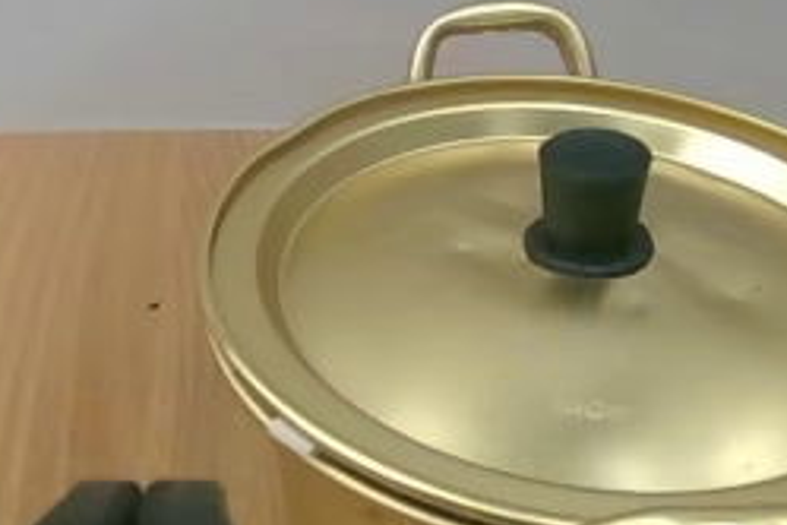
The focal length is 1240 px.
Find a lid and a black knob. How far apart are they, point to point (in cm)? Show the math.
Lid: at (532, 305), depth ≈ 25.5 cm
Black knob: at (589, 235), depth ≈ 25.9 cm
Offset across the image ≈ 1.9 cm
Depth offset = 25.9 − 25.5 = 0.4 cm
Total distance = √(offset across the image² + depth offset²) = √(1.9² + 0.4²) = 1.9 cm
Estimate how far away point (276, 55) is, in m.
0.466
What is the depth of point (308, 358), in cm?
25.2
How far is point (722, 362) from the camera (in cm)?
24.1
